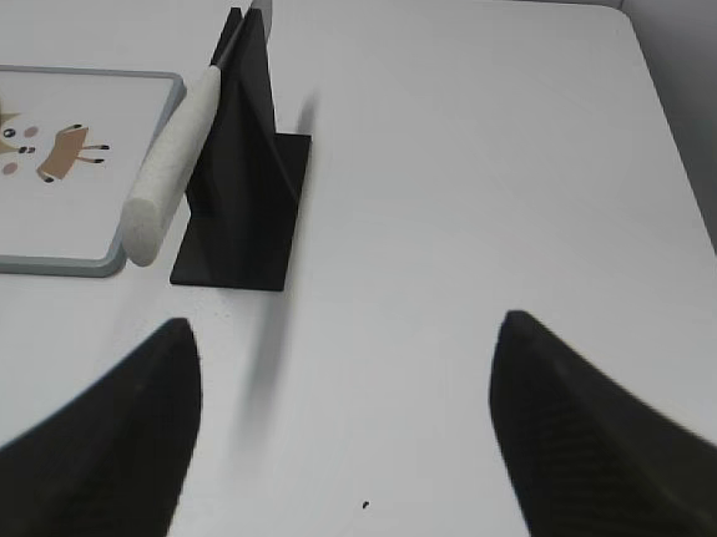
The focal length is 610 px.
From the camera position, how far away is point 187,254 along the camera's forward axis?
43.1 cm

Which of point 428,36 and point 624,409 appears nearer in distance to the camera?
point 624,409

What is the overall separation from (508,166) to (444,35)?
0.186m

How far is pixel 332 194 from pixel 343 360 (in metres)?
0.143

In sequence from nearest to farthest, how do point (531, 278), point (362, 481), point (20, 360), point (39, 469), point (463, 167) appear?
point (39, 469) < point (362, 481) < point (20, 360) < point (531, 278) < point (463, 167)

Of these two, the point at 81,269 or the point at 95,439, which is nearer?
the point at 95,439

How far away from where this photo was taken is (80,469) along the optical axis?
7.4 centimetres

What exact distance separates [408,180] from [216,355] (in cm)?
20.3

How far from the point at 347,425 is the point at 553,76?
385mm

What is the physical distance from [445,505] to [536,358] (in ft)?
0.879

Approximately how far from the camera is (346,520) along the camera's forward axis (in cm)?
33.7

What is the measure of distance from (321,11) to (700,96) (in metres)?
0.382

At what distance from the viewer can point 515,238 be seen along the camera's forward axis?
452mm

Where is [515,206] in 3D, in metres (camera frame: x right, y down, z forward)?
(0.121, -0.048, 0.470)

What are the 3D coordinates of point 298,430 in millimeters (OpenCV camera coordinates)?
(-35, 95, 365)

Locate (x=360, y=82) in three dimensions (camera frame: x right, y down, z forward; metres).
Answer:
(0.002, -0.171, 0.555)

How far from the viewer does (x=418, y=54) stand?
582mm

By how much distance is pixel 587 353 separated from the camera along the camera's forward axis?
15.64 inches

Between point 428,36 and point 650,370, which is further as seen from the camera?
point 428,36

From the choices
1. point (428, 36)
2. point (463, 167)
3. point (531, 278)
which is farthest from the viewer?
point (428, 36)

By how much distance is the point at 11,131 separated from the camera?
1.642ft

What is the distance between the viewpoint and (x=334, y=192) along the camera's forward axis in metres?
0.475

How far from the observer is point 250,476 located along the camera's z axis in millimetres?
349
